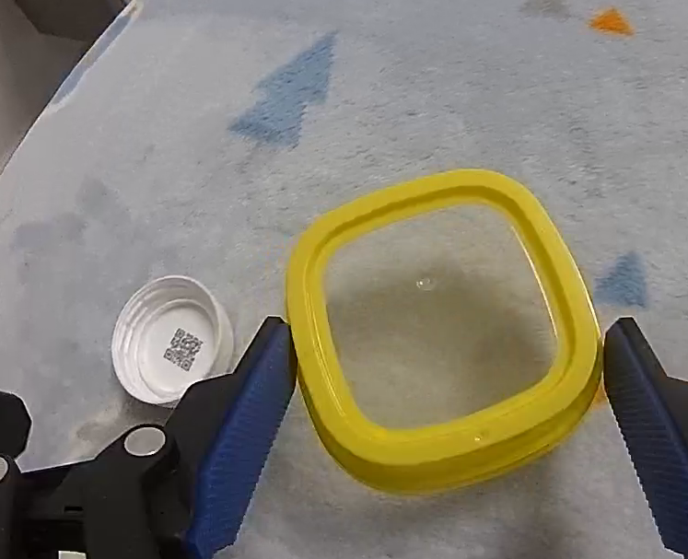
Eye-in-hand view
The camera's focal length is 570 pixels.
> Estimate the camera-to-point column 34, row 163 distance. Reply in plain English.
Around 23.6 cm.
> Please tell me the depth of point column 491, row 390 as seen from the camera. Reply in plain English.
The camera is 14.3 cm from point column 491, row 390.
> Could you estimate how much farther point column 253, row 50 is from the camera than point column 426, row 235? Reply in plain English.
Just about 5.5 cm.
